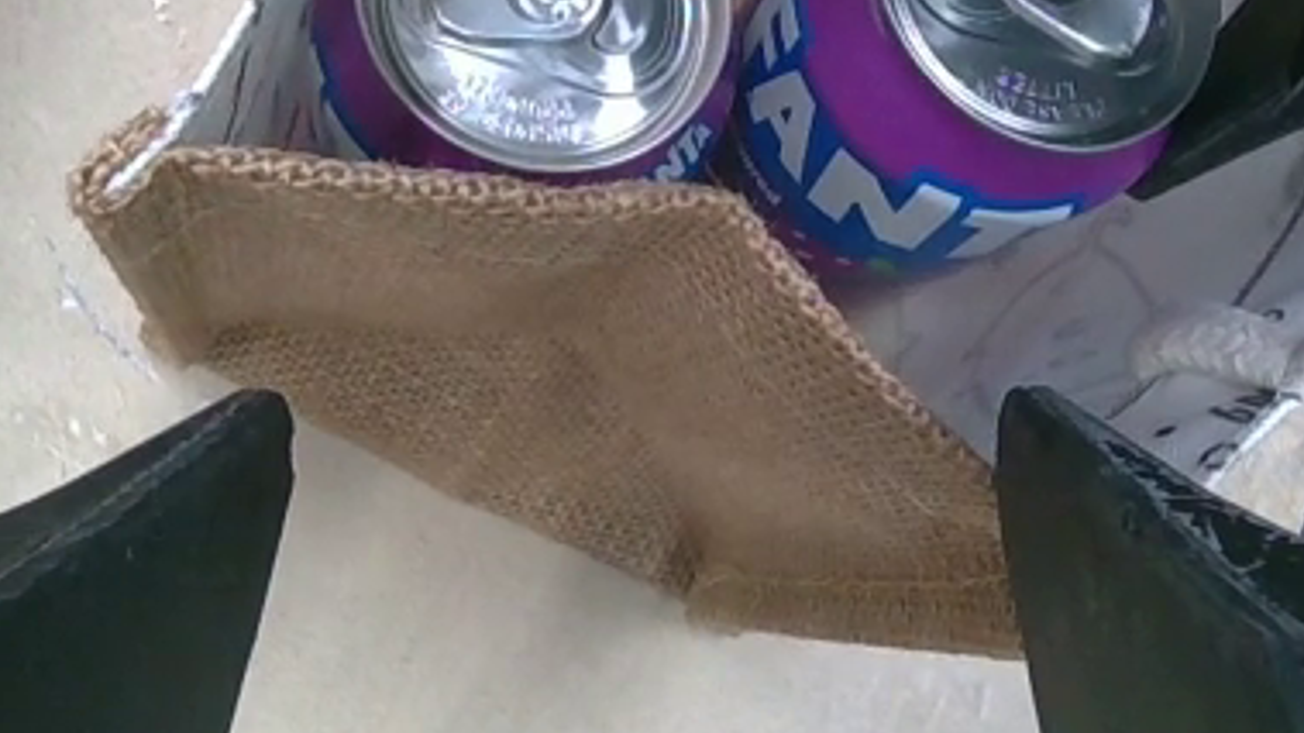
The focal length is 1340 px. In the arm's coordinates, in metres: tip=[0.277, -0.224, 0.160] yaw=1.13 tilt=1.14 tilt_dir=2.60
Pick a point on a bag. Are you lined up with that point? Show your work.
Bag: pixel (610, 366)
Where the gripper would land if lowered straight down: (511, 509)
Error right in the picture: about 0.011 m
Error up in the picture: about 0.022 m
Picture right, in the arm's axes = (cos(yaw), sin(yaw)) = (cos(1.13), sin(1.13)) = (0.427, 0.904)
Picture up, in the arm's axes = (-sin(yaw), cos(yaw)) = (-0.904, 0.427)
Move = error right * picture right + error up * picture up = 0.011 * (0.427, 0.904) + 0.022 * (-0.904, 0.427) = (-0.015, 0.019) m
New position = tip + move = (0.277, -0.224) + (-0.015, 0.019) = (0.262, -0.205) m
Length of the move = sqrt((-0.015)^2 + 0.019^2) = 0.024 m
Lined up (within 0.02 m)? 0.024 >= 0.02, so no
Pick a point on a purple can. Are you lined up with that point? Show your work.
Purple can: pixel (978, 39)
Where the gripper would land if lowered straight down: (511, 509)
Error right in the picture: about 0.049 m
Error up in the picture: about 0.056 m
Picture right, in the arm's axes = (cos(yaw), sin(yaw)) = (cos(1.13), sin(1.13)) = (0.427, 0.904)
Picture up, in the arm's axes = (-sin(yaw), cos(yaw)) = (-0.904, 0.427)
Move = error right * picture right + error up * picture up = 0.049 * (0.427, 0.904) + 0.056 * (-0.904, 0.427) = (-0.030, 0.068) m
New position = tip + move = (0.277, -0.224) + (-0.030, 0.068) = (0.247, -0.156) m
Length of the move = sqrt((-0.030)^2 + 0.068^2) = 0.074 m
Lined up (within 0.02 m)? 0.074 >= 0.02, so no
